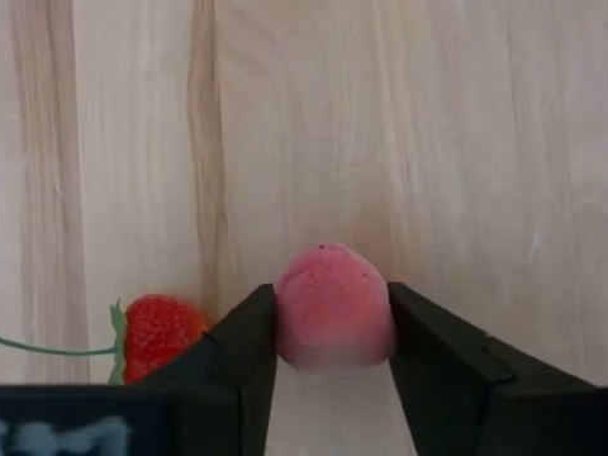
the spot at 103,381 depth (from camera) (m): 0.123
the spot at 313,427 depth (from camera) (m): 0.115
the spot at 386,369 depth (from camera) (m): 0.113
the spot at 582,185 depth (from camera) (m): 0.108
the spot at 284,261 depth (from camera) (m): 0.118
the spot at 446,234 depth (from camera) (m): 0.112
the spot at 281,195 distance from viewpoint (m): 0.119
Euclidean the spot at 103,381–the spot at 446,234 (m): 0.111
